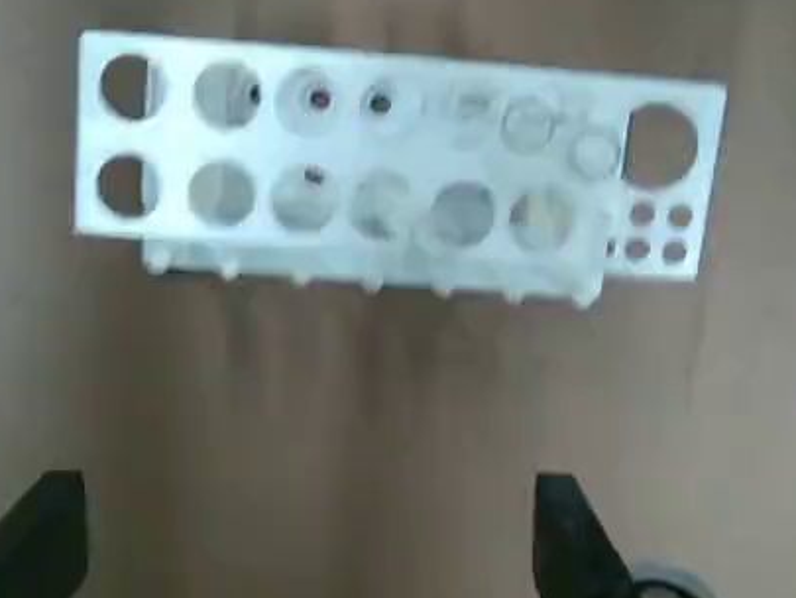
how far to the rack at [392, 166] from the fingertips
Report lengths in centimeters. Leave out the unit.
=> 13.2
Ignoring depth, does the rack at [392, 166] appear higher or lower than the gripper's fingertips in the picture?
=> higher
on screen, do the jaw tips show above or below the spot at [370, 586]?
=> above
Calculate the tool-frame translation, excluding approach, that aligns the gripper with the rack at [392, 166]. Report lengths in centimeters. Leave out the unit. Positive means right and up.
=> [1.9, 6.1]
